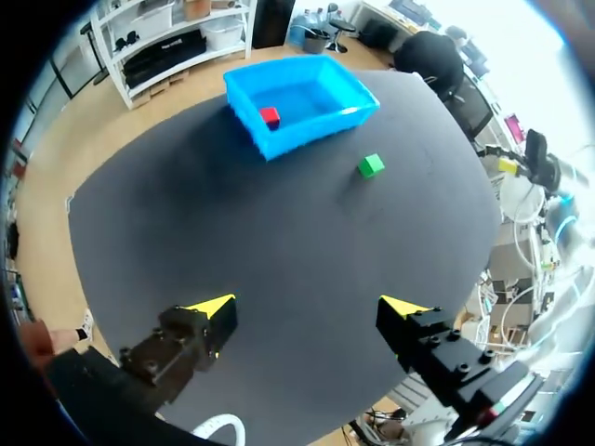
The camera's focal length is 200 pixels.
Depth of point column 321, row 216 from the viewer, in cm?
I'd estimate 28.7 centimeters.
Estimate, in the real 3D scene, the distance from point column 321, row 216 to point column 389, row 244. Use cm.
About 12.8 centimeters, straight-line.
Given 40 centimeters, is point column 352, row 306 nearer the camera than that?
yep
